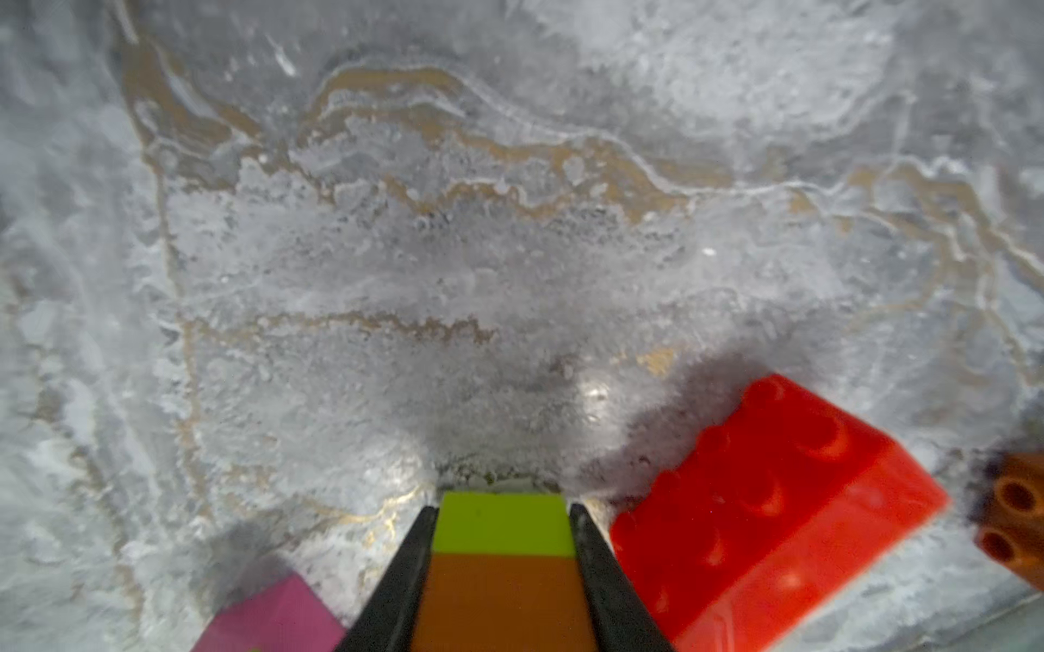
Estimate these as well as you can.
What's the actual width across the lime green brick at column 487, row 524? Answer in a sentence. The lime green brick at column 487, row 524 measures 0.013 m across.
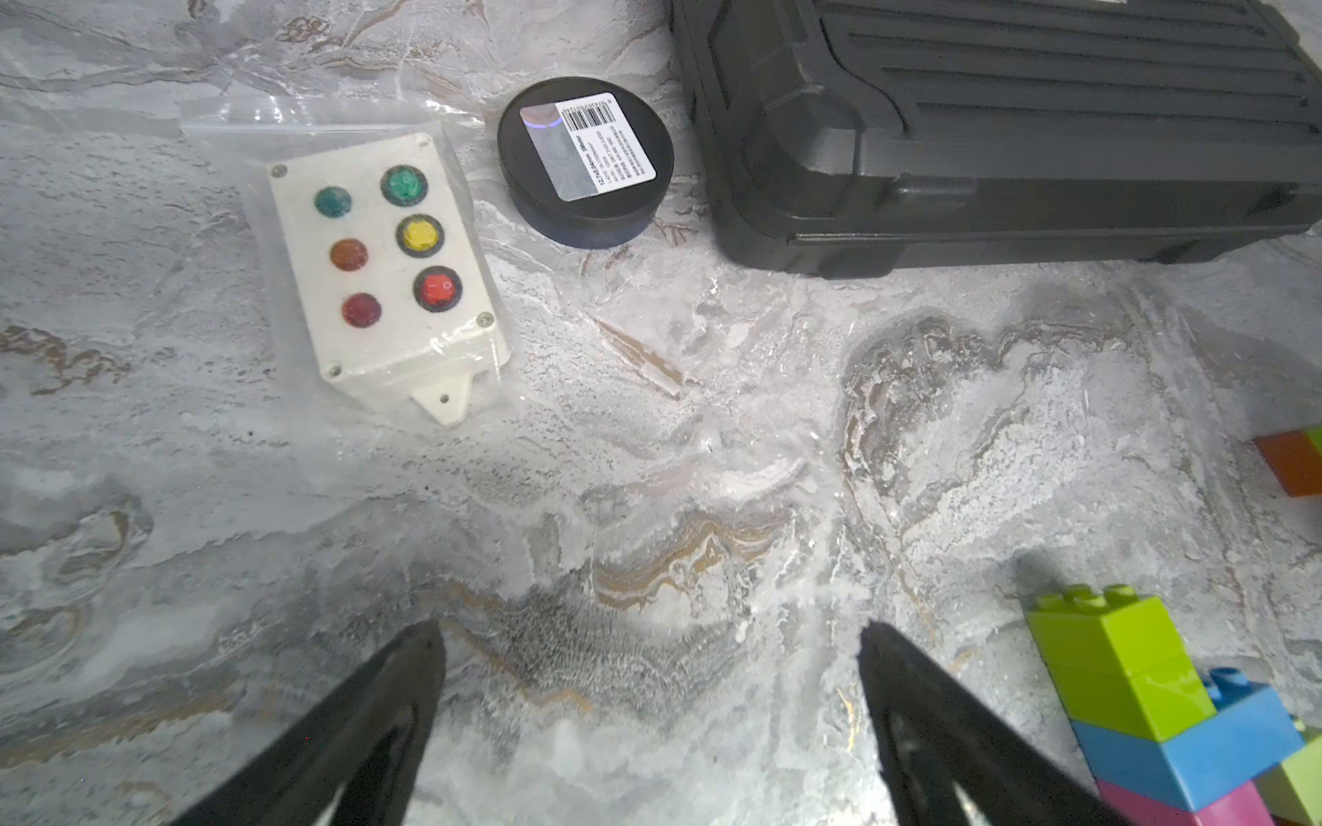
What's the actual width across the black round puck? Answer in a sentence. The black round puck measures 0.080 m across.
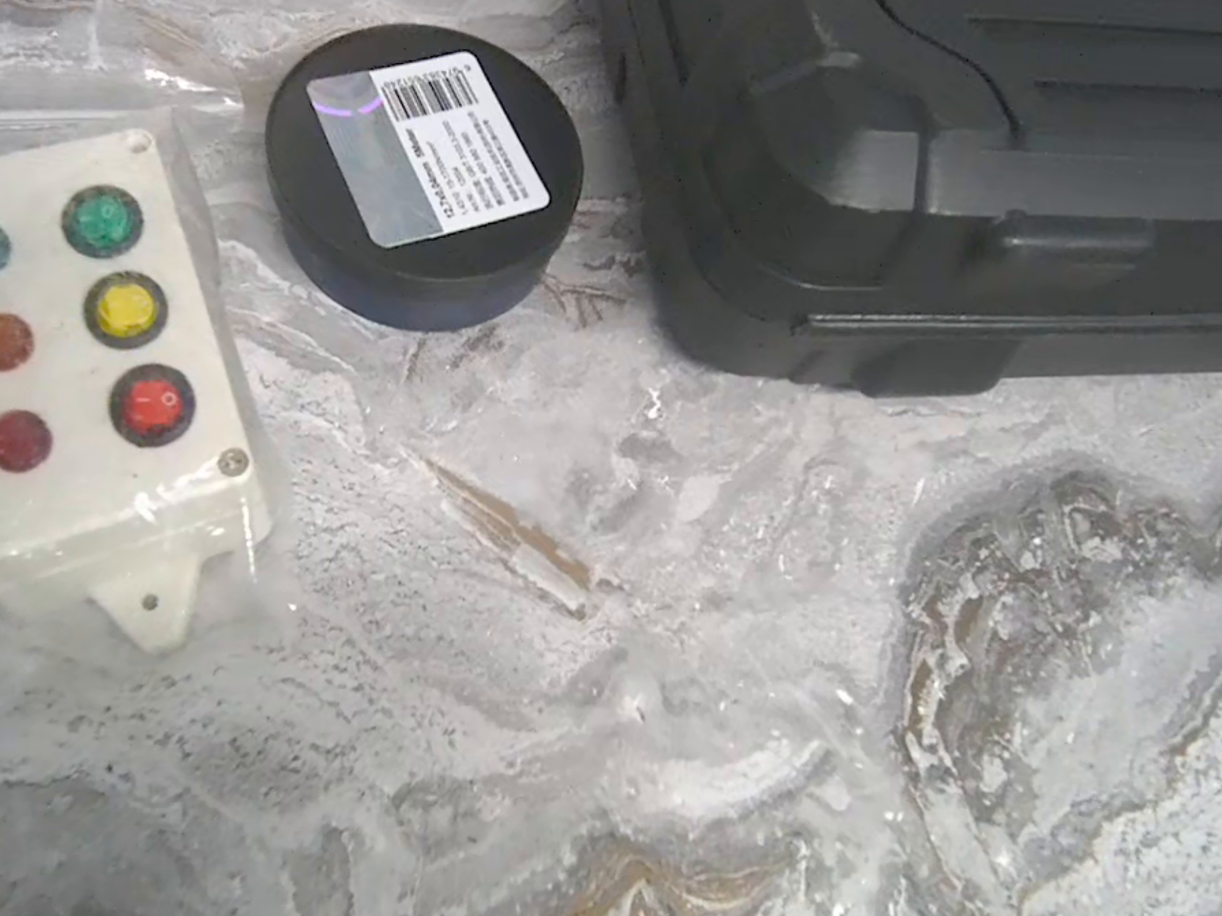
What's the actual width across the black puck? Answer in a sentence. The black puck measures 0.080 m across.
